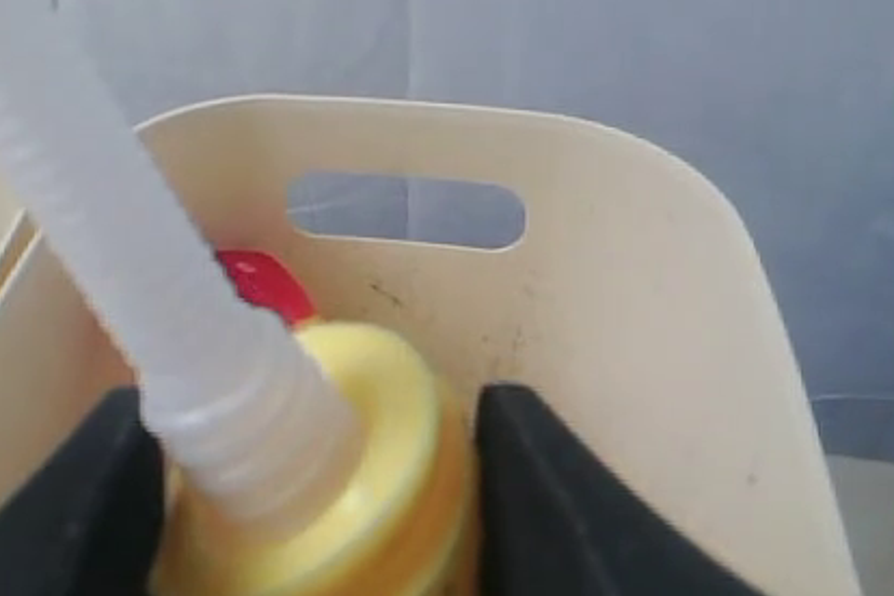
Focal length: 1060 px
The distance from the fingertips to the white tube is two centimetres.
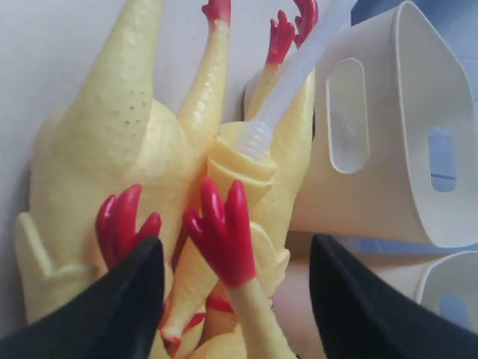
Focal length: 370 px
The distance from the fingertips to the white tube is eight centimetres.
